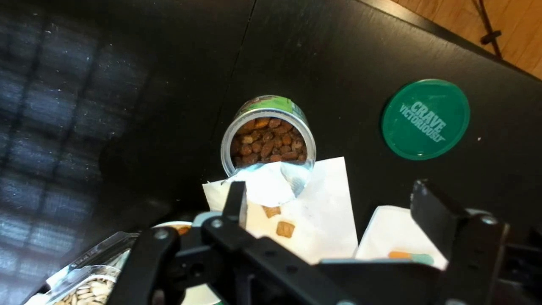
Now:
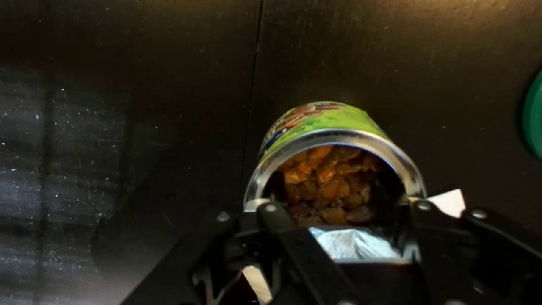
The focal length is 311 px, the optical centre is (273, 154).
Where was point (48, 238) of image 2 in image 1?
[70, 143]
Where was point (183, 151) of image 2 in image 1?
[181, 100]
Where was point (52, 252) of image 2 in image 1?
[70, 154]
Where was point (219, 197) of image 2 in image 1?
[198, 136]
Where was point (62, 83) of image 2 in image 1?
[112, 41]
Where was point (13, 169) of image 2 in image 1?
[59, 90]
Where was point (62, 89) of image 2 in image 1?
[110, 44]
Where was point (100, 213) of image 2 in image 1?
[113, 132]
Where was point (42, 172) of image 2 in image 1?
[79, 95]
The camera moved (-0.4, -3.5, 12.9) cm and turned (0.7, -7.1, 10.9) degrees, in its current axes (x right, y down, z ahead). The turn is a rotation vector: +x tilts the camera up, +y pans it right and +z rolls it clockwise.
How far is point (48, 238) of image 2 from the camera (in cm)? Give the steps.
In image 1: (70, 143)
Lens distortion: small
Without the rotation = (70, 143) rotated by (-0.7, 7.1, -10.9) degrees = (123, 180)
Shift in x = 123 − 48 = 75 px
Pixels from centre = 123 − 273 = -150 px
Depth = (focal length × move right − pixels from centre × move ahead) ÷ shift = (311 × (-0.4) − (-150) × 12.9) ÷ 75 = (-124.4 − (-1935)) ÷ 75 = 1810.6 ÷ 75 = 24.1 cm
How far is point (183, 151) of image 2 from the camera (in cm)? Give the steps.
In image 1: (181, 100)
Lens distortion: small
Without the rotation = (181, 100) rotated by (-0.7, 7.1, -10.9) degrees = (214, 120)
Shift in x = 214 − 183 = 31 px
Pixels from centre = 214 − 273 = -59 px
Depth = (focal length × move right − pixels from centre × move ahead) ÷ shift = (311 × (-0.4) − (-59) × 12.9) ÷ 31 = (-124.4 − (-761.1)) ÷ 31 = 636.7 ÷ 31 = 20.5 cm
